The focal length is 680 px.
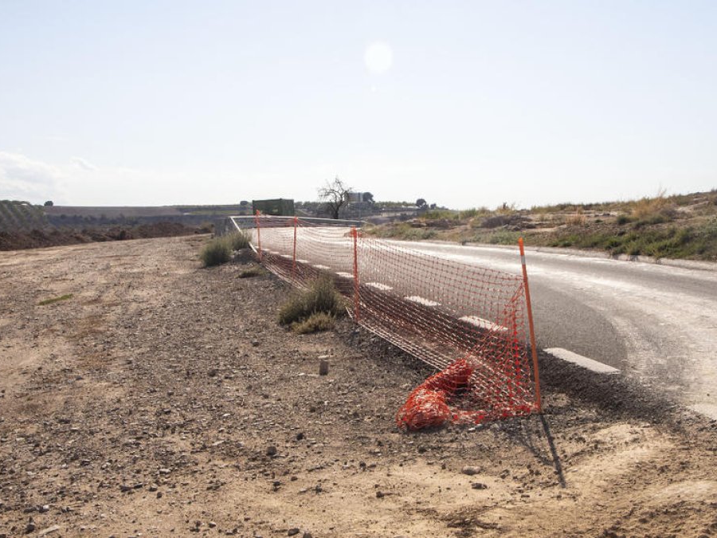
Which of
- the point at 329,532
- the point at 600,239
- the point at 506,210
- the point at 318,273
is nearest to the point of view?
the point at 329,532

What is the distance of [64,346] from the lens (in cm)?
1030

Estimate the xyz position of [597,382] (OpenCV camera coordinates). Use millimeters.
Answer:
(2171, 1026, 6051)

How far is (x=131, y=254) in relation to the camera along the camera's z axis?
27125 mm

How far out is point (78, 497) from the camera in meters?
4.75

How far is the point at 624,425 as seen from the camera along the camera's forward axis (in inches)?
198

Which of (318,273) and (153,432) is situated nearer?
(153,432)

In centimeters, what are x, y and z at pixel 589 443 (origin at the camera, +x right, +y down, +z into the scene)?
(166, 125, 479)

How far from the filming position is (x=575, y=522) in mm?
3598

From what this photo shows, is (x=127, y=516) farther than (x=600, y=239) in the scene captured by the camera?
No

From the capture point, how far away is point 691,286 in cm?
1092

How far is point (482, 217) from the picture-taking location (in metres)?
36.2

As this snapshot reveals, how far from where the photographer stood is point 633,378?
5950 mm

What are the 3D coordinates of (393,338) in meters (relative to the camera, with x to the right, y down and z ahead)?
(0.45, 0.90, 8.76)

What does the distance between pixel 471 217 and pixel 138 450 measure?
35638 millimetres

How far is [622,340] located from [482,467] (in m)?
3.53

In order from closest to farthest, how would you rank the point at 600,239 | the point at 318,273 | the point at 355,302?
the point at 355,302
the point at 318,273
the point at 600,239

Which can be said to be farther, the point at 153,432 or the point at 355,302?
the point at 355,302

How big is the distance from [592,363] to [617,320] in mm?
2224

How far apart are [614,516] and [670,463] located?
811 millimetres

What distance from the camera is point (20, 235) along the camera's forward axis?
38683mm

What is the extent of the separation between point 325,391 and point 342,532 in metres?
3.15

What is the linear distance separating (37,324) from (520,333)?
8.60m
